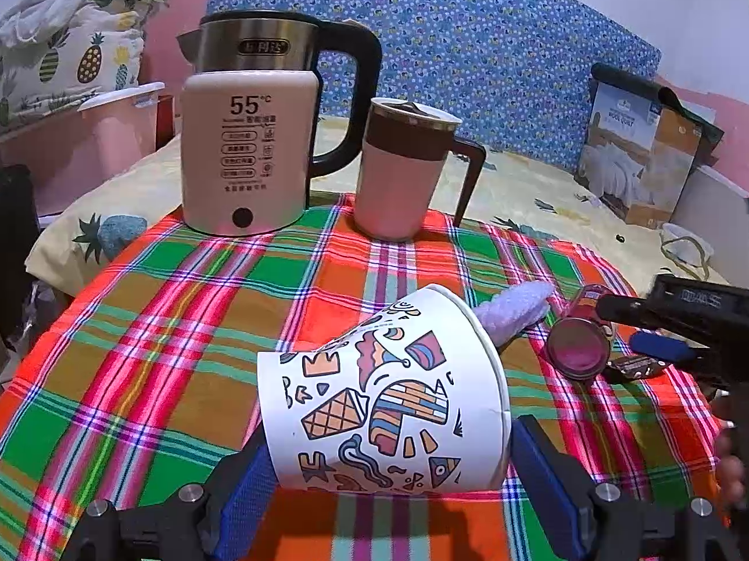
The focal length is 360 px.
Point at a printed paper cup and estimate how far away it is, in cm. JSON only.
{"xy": [400, 405], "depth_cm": 10.6}
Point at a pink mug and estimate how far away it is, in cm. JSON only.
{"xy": [409, 138], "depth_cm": 28.8}
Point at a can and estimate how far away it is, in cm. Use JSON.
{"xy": [580, 337], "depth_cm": 23.5}
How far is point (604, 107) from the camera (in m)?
1.095
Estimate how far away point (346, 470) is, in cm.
10.2
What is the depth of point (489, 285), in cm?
32.7
